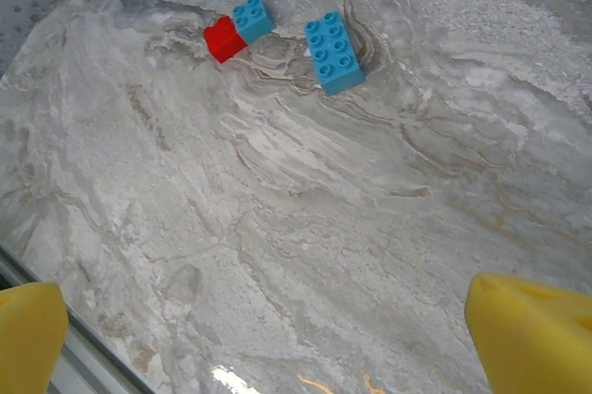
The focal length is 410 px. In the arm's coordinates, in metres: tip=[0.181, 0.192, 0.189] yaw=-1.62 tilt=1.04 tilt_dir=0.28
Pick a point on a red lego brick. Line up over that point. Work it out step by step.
Red lego brick: at (225, 43)
Where the gripper would land: (417, 338)
Gap right in the image ≈ -0.120 m
Gap up in the image ≈ 0.253 m
Image right, in the arm's axes = (cos(yaw), sin(yaw)) = (cos(-1.62), sin(-1.62)) = (-0.049, -0.999)
Image up, in the arm's axes = (-sin(yaw), cos(yaw)) = (0.999, -0.049)
Move = gap right × image right + gap up × image up = -0.120 × (-0.049, -0.999) + 0.253 × (0.999, -0.049) = (0.259, 0.107) m
New position = tip + move = (0.181, 0.192) + (0.259, 0.107) = (0.440, 0.299) m
Length of the move = √(0.259² + 0.107²) = 0.280 m
Lined up before the move (within 0.02 m)? 0.280 ≥ 0.02, so no
